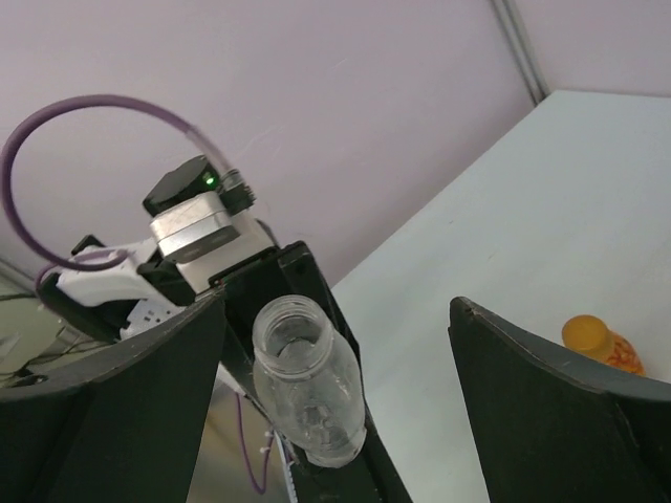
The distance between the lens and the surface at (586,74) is 78.4cm.
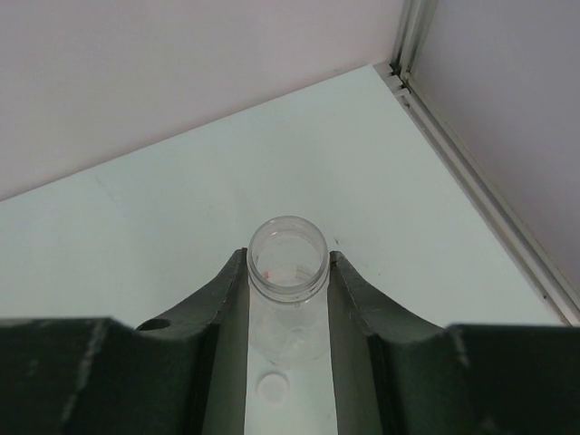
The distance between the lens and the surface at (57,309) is 40.8cm.
